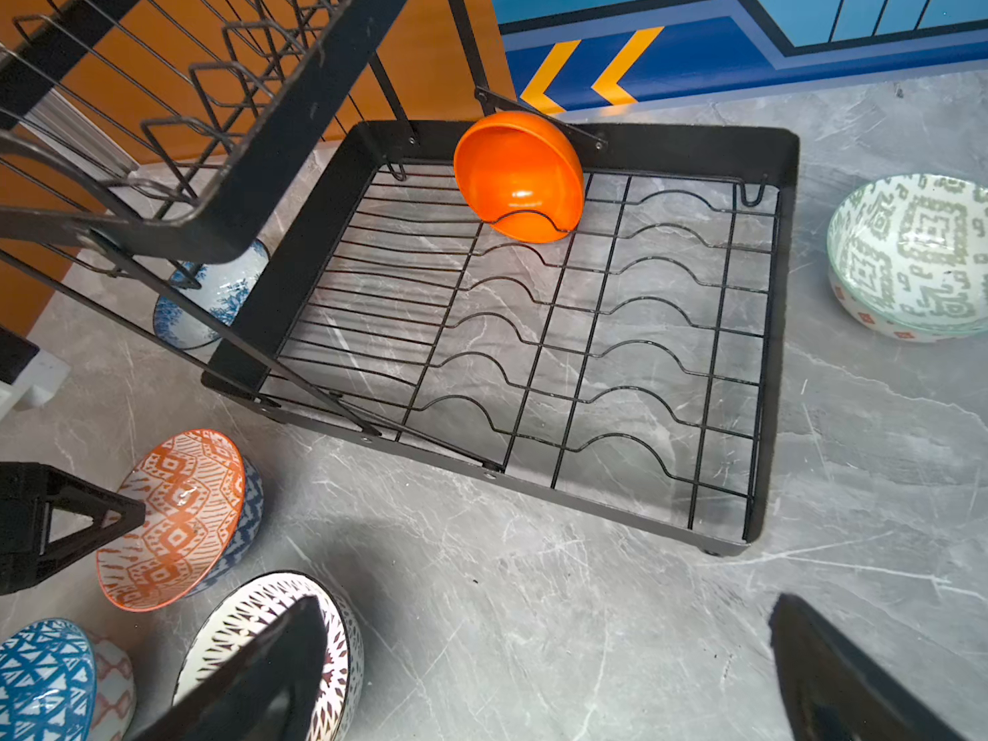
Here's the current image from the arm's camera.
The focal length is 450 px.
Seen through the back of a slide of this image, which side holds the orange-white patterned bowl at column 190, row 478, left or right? right
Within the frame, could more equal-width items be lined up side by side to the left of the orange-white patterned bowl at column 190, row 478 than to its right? no
